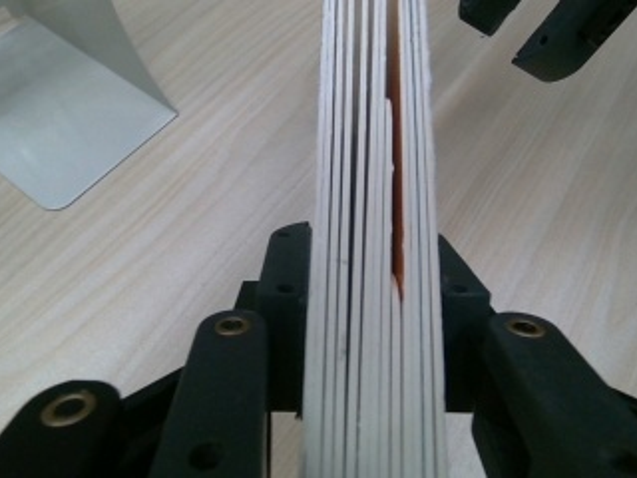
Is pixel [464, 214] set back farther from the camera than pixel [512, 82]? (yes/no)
no
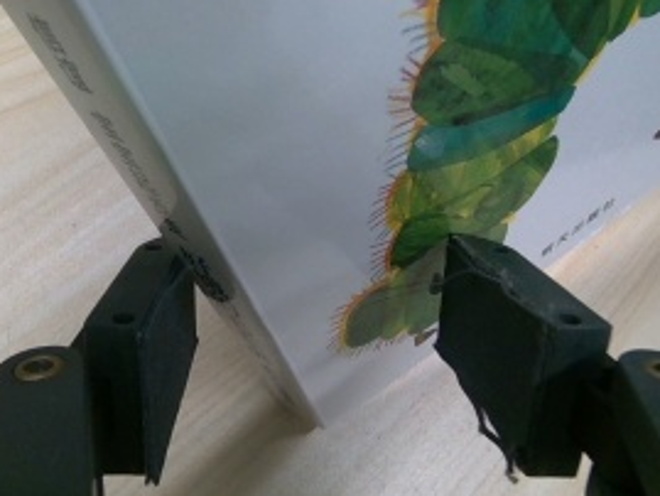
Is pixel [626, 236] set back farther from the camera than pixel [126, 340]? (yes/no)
yes
